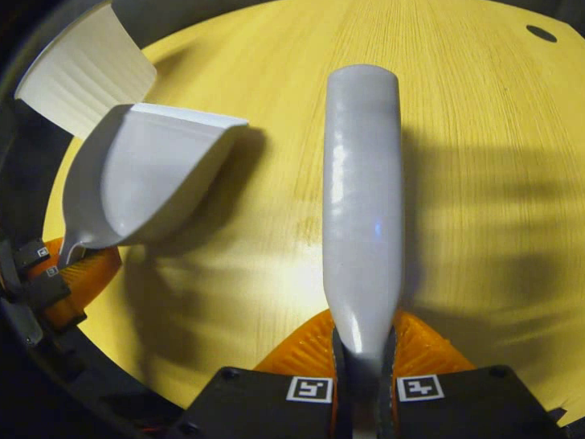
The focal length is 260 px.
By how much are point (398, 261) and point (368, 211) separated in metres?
0.025

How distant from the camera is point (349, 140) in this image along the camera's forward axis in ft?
0.334

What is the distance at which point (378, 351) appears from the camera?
0.092m

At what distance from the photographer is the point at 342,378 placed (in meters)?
0.078

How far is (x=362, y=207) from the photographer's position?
99 mm

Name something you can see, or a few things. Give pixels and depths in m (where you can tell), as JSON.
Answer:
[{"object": "desktop", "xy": [530, 189]}, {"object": "small broom", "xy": [362, 202], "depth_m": 0.099}]

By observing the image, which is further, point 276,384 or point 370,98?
point 370,98

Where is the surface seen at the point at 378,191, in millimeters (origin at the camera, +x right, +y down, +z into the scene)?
(33, -12, 98)

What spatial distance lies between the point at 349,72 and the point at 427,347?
142 mm

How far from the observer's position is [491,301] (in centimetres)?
13.1

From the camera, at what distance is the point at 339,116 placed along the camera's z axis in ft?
0.343

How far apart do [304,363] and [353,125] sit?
0.362 ft

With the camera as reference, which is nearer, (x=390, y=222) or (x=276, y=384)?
(x=276, y=384)

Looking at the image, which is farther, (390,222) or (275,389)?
(390,222)

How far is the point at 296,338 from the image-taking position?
10.5cm

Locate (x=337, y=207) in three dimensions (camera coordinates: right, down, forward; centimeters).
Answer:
(1.7, -0.6, 10.2)

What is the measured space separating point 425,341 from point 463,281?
0.078 meters

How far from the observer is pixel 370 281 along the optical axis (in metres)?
0.095
